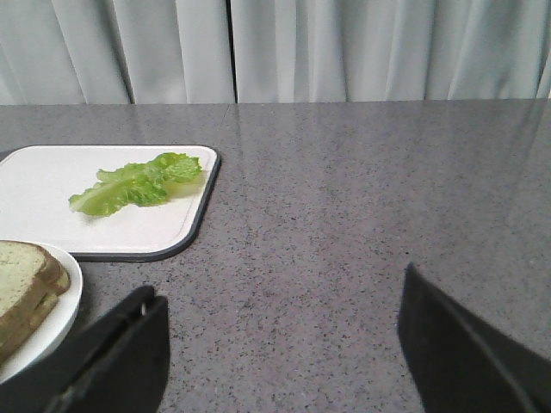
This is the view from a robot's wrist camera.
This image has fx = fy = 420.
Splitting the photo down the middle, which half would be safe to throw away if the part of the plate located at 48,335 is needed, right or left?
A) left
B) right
B) right

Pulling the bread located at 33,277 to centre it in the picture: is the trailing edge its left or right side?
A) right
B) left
B) left

